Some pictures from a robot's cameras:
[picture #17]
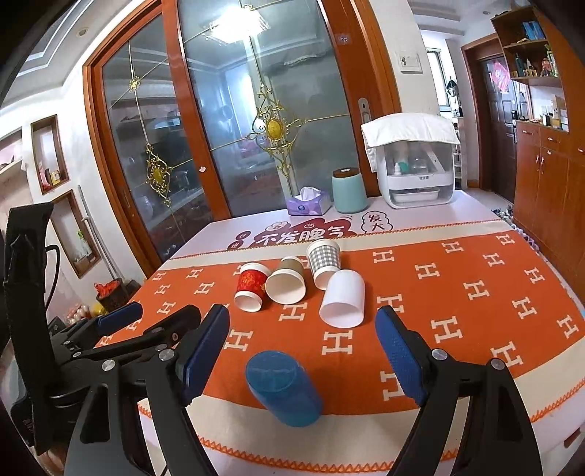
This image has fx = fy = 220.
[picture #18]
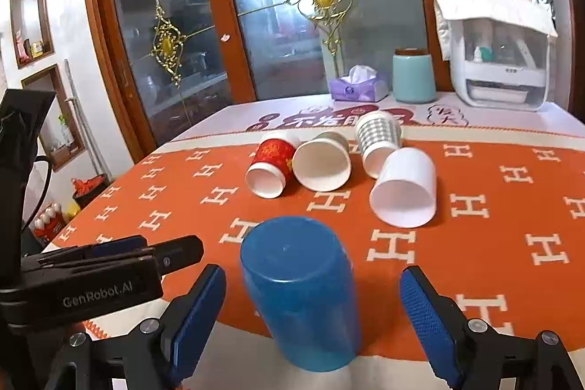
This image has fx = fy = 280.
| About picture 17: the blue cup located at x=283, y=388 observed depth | 18 centimeters. |
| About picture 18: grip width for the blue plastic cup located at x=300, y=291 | 6 centimeters. |
